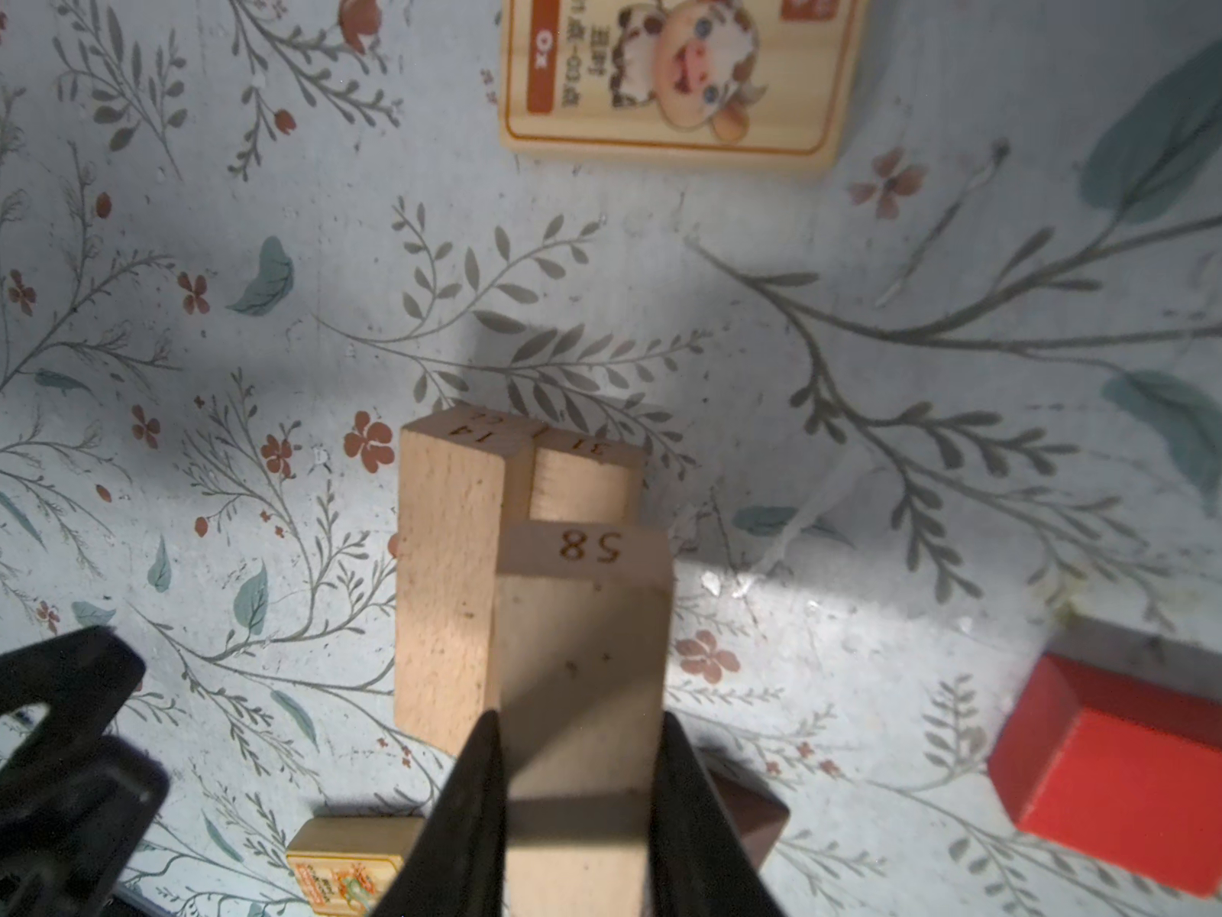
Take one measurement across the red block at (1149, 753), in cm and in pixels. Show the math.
Actual size ≈ 3.1 cm
Edges: (1109, 862), (1173, 691)
Apparent size = √((1173 - 1109)² + (862 - 691)²) = 183 px
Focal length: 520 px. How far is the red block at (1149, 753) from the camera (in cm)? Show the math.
Distance = focal length × actual size / apparent size = 520 × 3.1 / 183 = 8.8 cm
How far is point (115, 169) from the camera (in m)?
0.148
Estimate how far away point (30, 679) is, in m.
0.103
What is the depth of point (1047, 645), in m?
0.102
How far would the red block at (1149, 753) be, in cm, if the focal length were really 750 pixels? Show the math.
Distance = focal length × actual size / apparent size = 750 × 3.1 / 183 = 12.7 cm
